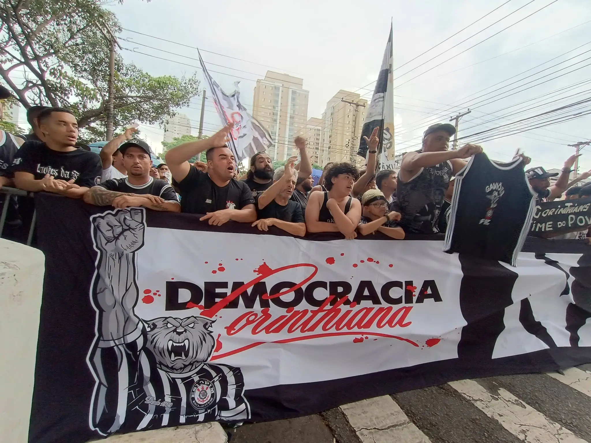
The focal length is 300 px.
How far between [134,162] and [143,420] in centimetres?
184

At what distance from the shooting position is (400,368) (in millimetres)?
2578

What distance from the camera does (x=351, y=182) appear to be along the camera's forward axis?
2.58m

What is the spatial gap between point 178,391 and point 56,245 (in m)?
1.23

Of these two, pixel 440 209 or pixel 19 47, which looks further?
pixel 19 47

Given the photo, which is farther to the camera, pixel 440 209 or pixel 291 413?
pixel 440 209

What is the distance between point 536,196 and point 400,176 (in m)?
1.46

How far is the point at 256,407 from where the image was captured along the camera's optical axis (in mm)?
2117

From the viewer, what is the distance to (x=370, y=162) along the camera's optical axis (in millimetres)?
3600

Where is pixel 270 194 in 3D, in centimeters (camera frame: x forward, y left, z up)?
(233, 20, 21)

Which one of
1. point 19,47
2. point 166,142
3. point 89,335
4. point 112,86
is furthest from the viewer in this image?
point 166,142

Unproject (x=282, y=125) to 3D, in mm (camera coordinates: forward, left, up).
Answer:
(37281, 1682, 12097)

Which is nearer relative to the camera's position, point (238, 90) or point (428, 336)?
point (428, 336)

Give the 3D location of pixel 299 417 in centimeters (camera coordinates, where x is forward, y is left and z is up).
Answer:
(216, -3, -143)

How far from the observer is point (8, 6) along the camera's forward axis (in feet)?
29.5

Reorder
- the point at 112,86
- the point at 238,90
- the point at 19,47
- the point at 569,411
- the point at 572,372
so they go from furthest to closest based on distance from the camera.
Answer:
1. the point at 112,86
2. the point at 19,47
3. the point at 238,90
4. the point at 572,372
5. the point at 569,411

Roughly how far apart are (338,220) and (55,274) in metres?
1.95

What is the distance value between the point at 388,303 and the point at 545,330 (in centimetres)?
205

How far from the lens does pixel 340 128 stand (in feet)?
125

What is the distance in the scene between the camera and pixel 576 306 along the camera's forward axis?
3463 mm

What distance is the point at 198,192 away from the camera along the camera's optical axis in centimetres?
242

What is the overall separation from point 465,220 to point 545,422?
168cm

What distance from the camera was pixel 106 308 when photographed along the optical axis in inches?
75.9
